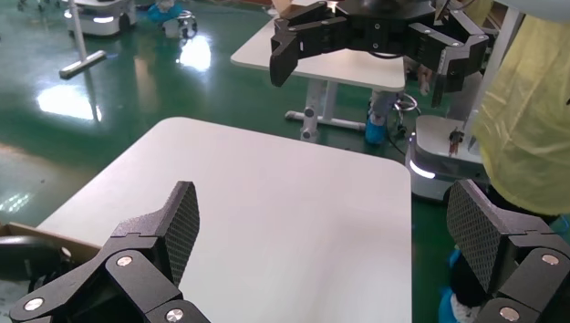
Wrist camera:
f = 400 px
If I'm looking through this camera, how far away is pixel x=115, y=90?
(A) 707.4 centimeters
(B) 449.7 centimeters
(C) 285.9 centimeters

(C)

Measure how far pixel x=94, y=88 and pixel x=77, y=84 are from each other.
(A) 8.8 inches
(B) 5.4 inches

(B)

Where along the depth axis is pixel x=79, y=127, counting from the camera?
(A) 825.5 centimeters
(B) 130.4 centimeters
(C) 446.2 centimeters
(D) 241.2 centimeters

(D)

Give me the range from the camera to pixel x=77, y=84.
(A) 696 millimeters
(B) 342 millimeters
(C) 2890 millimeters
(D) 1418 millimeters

(C)

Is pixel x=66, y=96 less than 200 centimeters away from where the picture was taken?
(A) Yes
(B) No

(B)

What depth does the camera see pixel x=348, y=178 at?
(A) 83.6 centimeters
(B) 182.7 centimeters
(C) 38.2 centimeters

(A)

